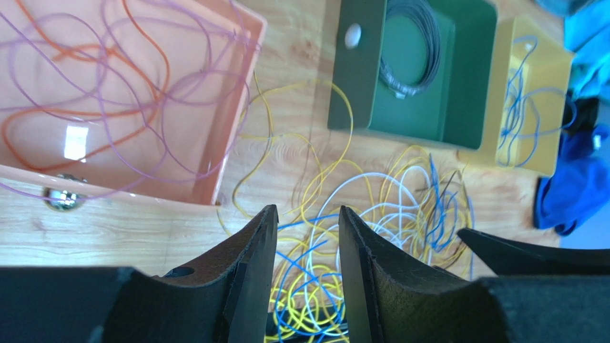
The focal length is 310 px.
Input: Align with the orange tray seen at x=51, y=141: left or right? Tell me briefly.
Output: Left, as far as I can tell.
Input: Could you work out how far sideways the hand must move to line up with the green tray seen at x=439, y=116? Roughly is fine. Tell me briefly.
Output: Just about 18 centimetres right.
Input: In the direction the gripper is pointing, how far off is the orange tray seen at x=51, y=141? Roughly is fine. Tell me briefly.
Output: 7 centimetres along the approach axis.
